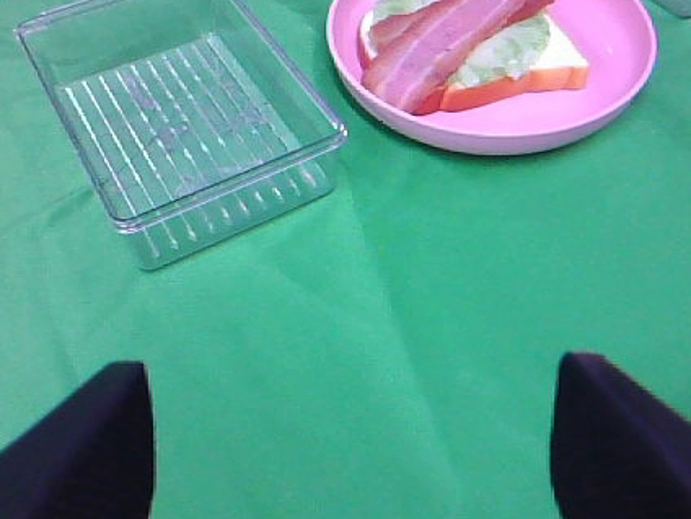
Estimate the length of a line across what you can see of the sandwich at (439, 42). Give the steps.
Real span ≈ 13.0 cm
Opposite edges: (361, 57), (555, 22)
Span in the image = sqrt((555 - 361)^2 + (57 - 22)^2) = 197 px
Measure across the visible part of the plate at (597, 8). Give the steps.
Real span ≈ 20.8 cm
Opposite edges: (328, 43), (655, 43)
Span in the image = 655 - 328 = 327 px
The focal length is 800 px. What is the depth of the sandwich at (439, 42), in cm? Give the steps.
Depth = focal length * real span / span in the image = 800 * 13.0 / 197 = 52.8 cm
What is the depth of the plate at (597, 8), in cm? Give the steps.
Depth = focal length * real span / span in the image = 800 * 20.8 / 327 = 50.9 cm
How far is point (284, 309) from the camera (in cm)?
42.0
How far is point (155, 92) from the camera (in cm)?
53.0
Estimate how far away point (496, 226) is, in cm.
45.5
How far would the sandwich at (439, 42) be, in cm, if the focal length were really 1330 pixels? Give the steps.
Depth = focal length * real span / span in the image = 1330 * 13.0 / 197 = 87.8 cm
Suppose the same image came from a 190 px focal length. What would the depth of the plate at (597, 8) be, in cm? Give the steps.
Depth = focal length * real span / span in the image = 190 * 20.8 / 327 = 12.1 cm
